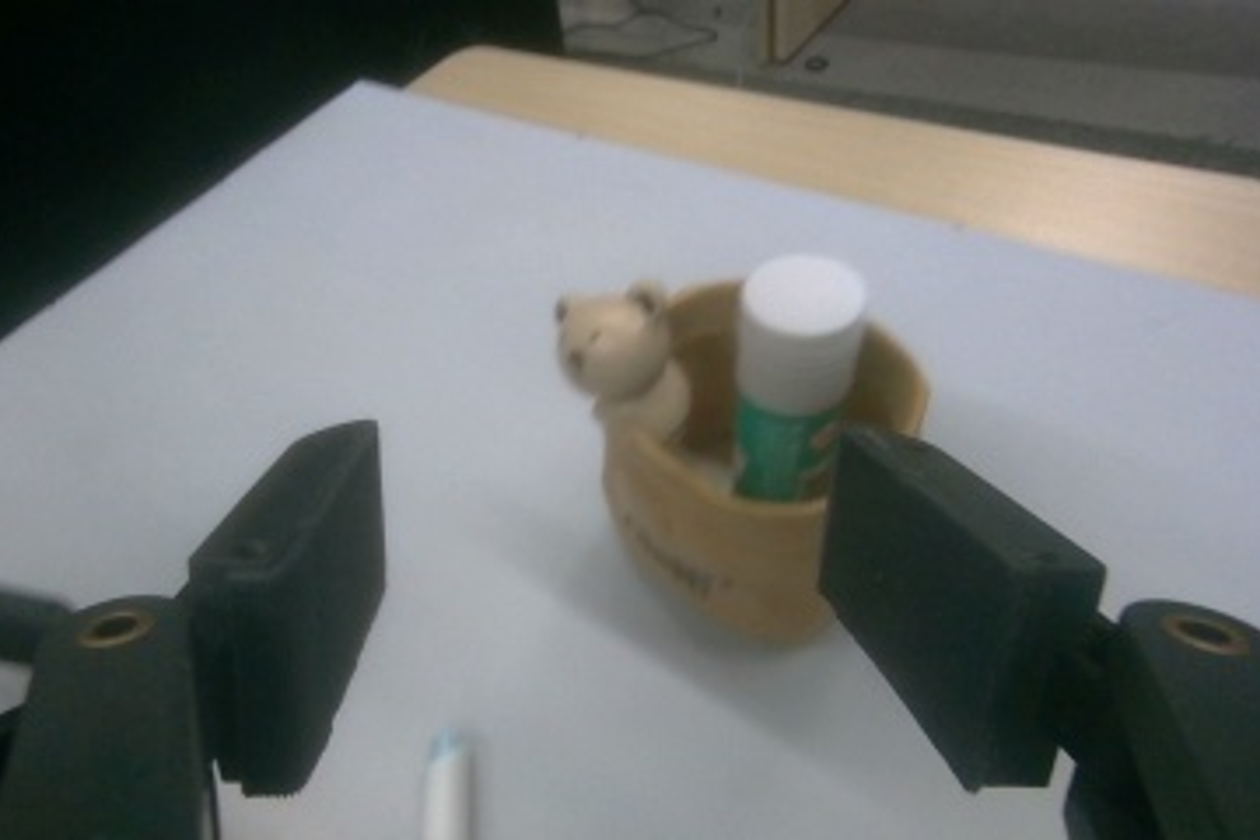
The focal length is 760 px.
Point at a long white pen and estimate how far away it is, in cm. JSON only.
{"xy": [449, 761], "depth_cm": 21.1}
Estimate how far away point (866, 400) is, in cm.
20.0
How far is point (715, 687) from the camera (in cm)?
21.9
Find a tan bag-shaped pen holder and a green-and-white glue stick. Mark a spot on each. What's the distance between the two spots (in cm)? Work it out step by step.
Tan bag-shaped pen holder: pixel (729, 547), depth ≈ 18.2 cm
Green-and-white glue stick: pixel (799, 320), depth ≈ 17.7 cm
Gap in the image plane ≈ 5.6 cm
Depth gap = 18.2 − 17.7 = 0.5 cm
Straight-line distance = √(gap in the image plane² + depth gap²) = √(5.6² + 0.5²) = 5.6 cm
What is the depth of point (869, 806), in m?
0.192
